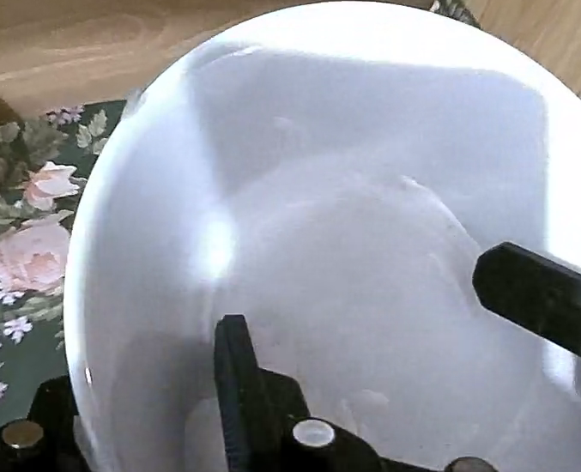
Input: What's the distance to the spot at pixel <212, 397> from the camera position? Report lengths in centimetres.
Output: 12.3
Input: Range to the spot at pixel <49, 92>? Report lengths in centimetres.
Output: 30.0
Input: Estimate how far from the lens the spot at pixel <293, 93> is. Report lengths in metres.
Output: 0.131
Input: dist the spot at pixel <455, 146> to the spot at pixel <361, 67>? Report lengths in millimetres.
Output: 39
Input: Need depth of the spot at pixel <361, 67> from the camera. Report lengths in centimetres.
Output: 13.5
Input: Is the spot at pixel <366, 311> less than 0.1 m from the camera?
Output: no
